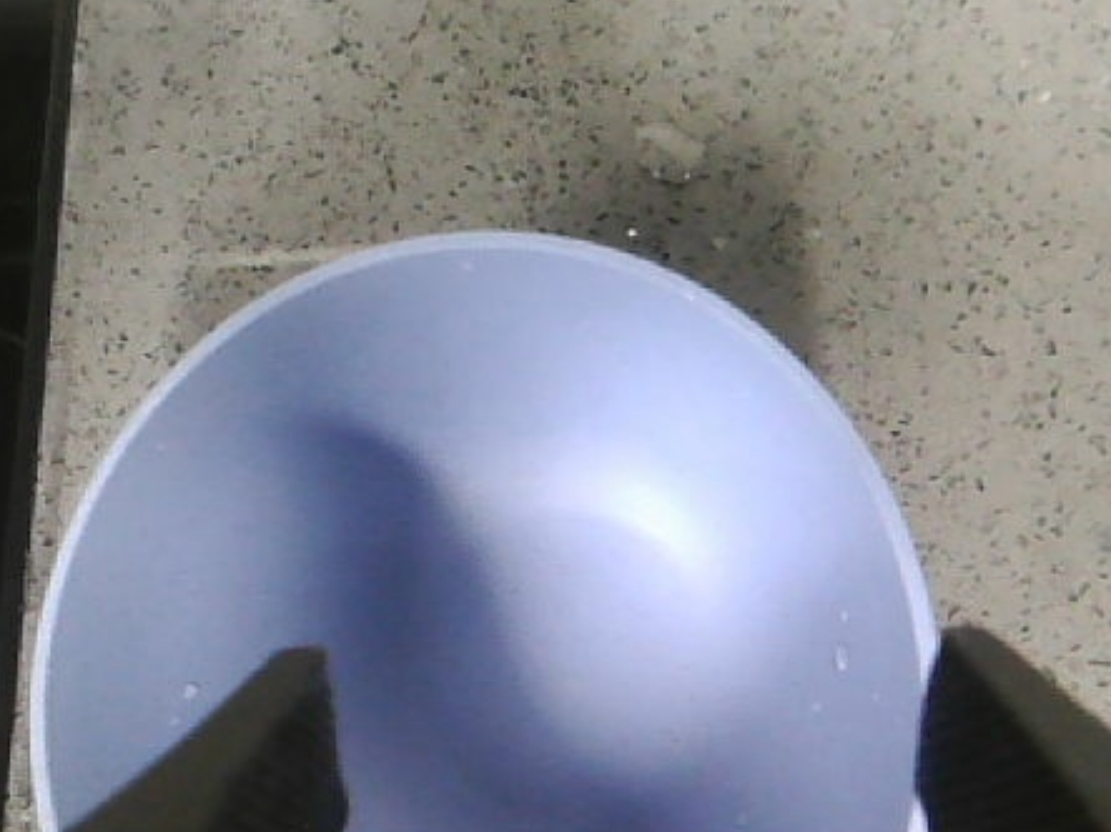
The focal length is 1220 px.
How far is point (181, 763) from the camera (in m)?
0.090
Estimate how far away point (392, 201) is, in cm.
29.5
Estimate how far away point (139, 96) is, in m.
0.313
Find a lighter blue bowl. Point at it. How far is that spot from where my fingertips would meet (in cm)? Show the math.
Where the fingertips would meet: pixel (646, 728), depth ≈ 11.7 cm
Lighter blue bowl: pixel (593, 552), depth ≈ 26.1 cm
Ahead = object depth − fingertip depth = 26.1 − 11.7 = 14.4 cm
Right of the fingertips ≈ -1.1 cm
Down from the fingertips ≈ 0.2 cm
Total distance = √(ahead² + right² + down²) = √(14.4² + (-1.1)² + 0.2²) = 14.4 cm
